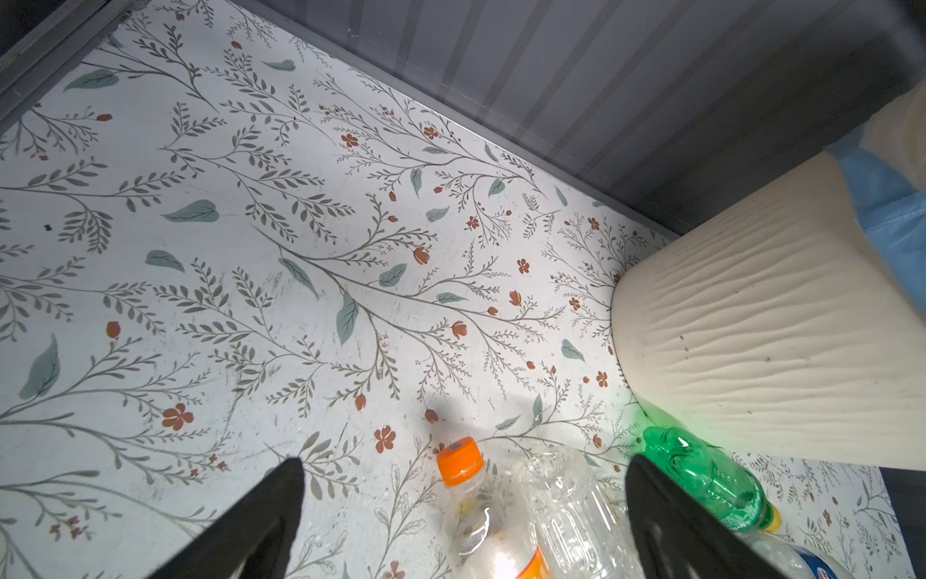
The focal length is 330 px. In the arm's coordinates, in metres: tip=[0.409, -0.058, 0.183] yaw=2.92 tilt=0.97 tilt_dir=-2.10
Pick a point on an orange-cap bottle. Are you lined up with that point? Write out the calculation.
Orange-cap bottle: pixel (490, 533)
Where the gripper would land, going straight down: (365, 465)
Gap right in the image: about 0.085 m
Gap up in the image: about -0.040 m
Image right, in the arm's axes = (cos(yaw), sin(yaw)) = (cos(2.92), sin(2.92)) = (-0.976, 0.220)
Image up, in the arm's axes = (-sin(yaw), cos(yaw)) = (-0.220, -0.976)
Move = gap right * image right + gap up * image up = 0.085 * (-0.976, 0.220) + (-0.040) * (-0.220, -0.976) = (-0.074, 0.058) m
New position = tip + move = (0.409, -0.058) + (-0.074, 0.058) = (0.335, 0.000) m
Distance to move = sqrt((-0.074)^2 + 0.058^2) = 0.094 m
Lined up (within 0.02 m)? 0.094 >= 0.02, so no
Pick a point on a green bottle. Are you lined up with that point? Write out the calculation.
Green bottle: pixel (721, 485)
Where the gripper would land, going straight down: (365, 465)
Gap right in the image: about 0.305 m
Gap up in the image: about -0.020 m
Image right, in the arm's axes = (cos(yaw), sin(yaw)) = (cos(2.92), sin(2.92)) = (-0.976, 0.220)
Image up, in the arm's axes = (-sin(yaw), cos(yaw)) = (-0.220, -0.976)
Move = gap right * image right + gap up * image up = 0.305 * (-0.976, 0.220) + (-0.020) * (-0.220, -0.976) = (-0.293, 0.087) m
New position = tip + move = (0.409, -0.058) + (-0.293, 0.087) = (0.116, 0.029) m
Distance to move = sqrt((-0.293)^2 + 0.087^2) = 0.306 m
Lined up (within 0.02 m)? 0.306 >= 0.02, so no
